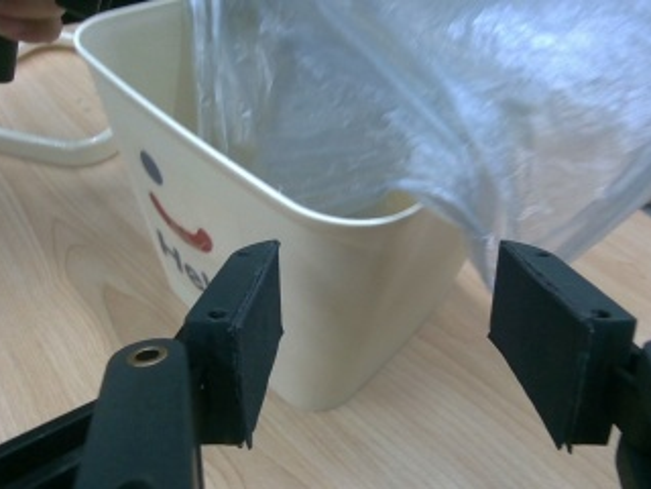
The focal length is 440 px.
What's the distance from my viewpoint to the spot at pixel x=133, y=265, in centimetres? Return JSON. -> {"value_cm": 27.9}
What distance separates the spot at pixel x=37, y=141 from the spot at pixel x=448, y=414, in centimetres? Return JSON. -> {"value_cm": 33.4}
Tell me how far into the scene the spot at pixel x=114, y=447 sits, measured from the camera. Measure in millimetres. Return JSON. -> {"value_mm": 52}
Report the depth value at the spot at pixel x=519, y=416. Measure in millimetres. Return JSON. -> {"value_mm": 230}
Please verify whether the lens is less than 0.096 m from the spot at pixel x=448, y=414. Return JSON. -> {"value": false}
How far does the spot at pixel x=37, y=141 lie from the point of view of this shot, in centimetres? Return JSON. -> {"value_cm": 33.0}
